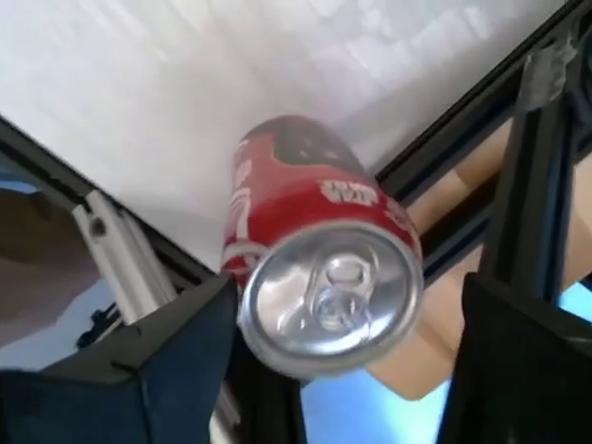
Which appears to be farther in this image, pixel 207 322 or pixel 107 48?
pixel 107 48

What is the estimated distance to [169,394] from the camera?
6.7 centimetres

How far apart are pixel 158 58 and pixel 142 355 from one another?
0.172 meters

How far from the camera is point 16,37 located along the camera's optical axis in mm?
189

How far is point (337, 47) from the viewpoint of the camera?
19.7 cm

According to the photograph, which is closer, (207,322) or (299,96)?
(207,322)

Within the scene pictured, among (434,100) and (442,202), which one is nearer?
(434,100)

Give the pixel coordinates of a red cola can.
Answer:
(320, 267)

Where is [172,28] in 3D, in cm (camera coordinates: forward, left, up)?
(19.0, 5.8, 9.1)

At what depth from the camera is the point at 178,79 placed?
7.89 inches

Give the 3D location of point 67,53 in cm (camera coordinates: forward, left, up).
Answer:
(19.3, 10.8, 7.9)

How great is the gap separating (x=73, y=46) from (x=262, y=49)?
0.288ft

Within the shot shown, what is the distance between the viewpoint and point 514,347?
3.27 inches

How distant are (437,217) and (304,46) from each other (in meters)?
0.125

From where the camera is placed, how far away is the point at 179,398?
0.070 m

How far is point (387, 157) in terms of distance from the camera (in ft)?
0.738

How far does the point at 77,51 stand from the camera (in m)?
0.192

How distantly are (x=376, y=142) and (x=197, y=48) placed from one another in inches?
4.08
